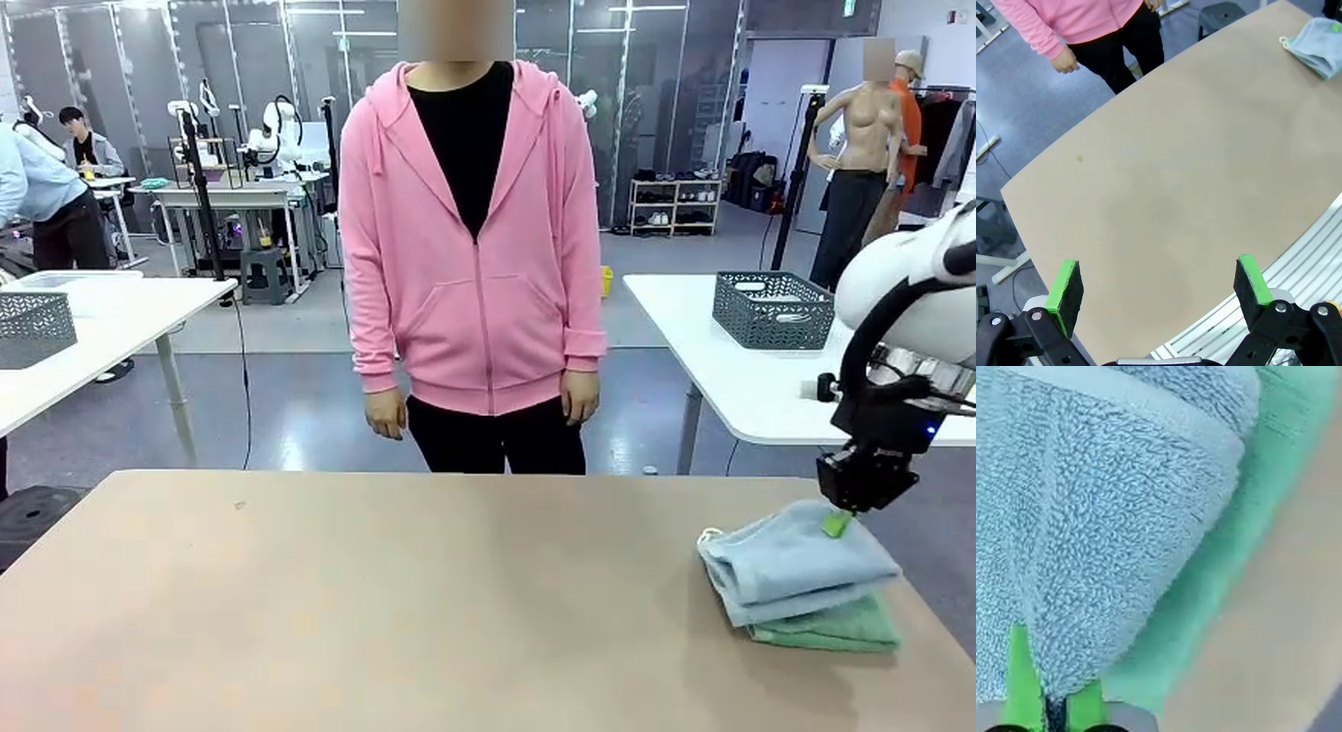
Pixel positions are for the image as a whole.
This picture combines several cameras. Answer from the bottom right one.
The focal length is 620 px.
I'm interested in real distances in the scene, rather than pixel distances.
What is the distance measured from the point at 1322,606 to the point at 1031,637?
0.161 m

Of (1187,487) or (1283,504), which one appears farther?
(1283,504)

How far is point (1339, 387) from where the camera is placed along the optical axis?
0.720 feet

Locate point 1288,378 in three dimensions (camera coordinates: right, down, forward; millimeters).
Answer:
(42, -53, 187)

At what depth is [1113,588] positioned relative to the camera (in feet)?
0.466

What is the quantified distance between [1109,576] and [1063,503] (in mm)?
21

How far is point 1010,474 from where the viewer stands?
158 mm

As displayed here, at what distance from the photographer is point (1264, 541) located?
0.250 meters

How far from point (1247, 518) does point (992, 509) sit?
8.9 centimetres

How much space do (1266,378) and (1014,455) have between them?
84 millimetres

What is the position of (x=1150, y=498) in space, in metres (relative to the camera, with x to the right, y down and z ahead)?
(-0.002, -0.012, 0.149)

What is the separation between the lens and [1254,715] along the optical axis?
0.294 meters

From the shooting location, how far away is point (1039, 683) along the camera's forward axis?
0.417ft

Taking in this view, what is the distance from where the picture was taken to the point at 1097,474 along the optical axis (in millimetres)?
149

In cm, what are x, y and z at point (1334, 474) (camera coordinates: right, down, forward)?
(6.9, -2.8, 23.5)

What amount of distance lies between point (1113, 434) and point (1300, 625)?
152 millimetres

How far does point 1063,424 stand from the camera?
153mm

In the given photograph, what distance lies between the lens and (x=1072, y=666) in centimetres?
13.5

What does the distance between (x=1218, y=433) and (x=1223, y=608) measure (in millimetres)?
121
